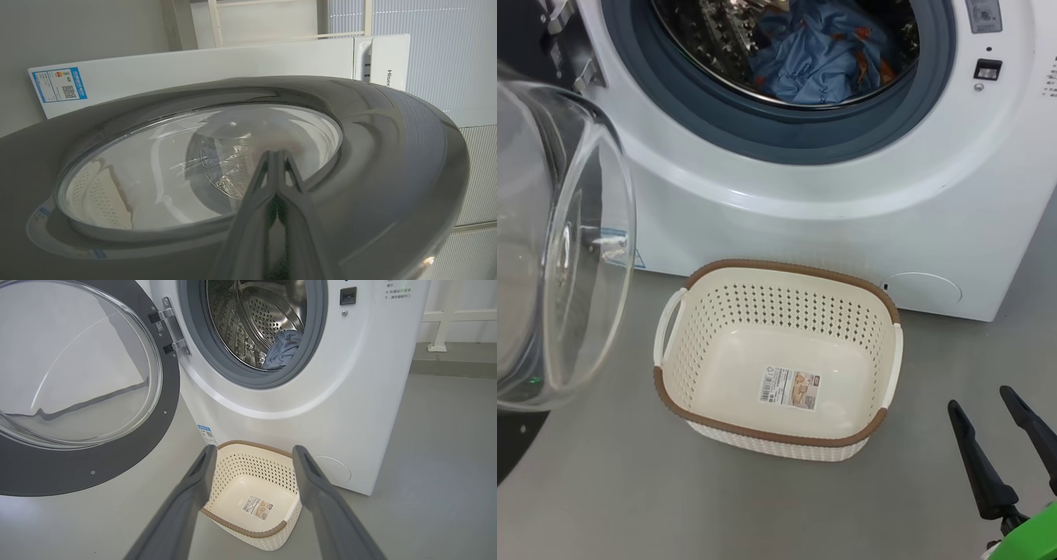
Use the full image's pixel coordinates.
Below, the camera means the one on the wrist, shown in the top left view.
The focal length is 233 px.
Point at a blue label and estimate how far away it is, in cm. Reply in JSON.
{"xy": [59, 84], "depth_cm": 47.7}
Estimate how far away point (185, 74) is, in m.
0.46
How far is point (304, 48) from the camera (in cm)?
44.8
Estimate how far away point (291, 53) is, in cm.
45.2
